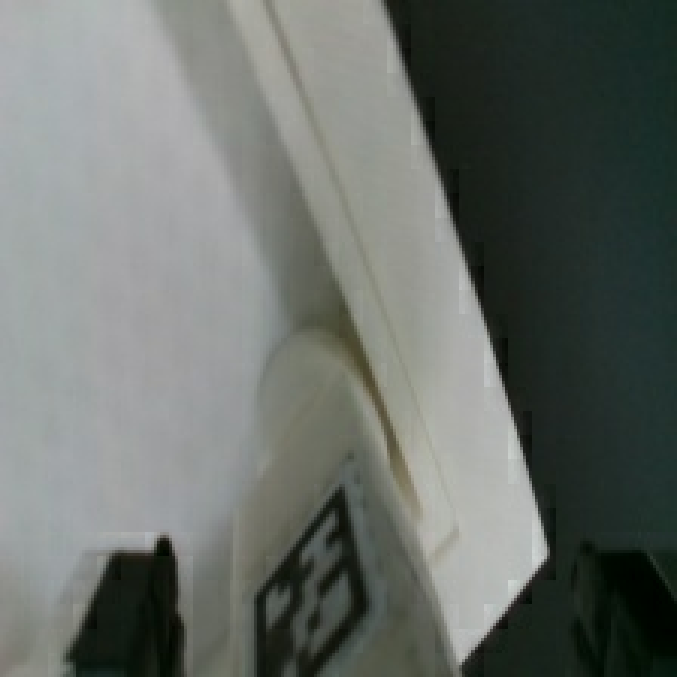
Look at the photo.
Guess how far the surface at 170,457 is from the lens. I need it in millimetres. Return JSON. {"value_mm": 137}
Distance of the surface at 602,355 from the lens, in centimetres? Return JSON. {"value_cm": 15.9}
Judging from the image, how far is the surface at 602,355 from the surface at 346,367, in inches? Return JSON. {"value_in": 3.6}
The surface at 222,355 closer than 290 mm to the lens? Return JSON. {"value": true}
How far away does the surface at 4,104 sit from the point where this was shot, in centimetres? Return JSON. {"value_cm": 11.7}
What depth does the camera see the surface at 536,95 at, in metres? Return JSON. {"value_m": 0.141}
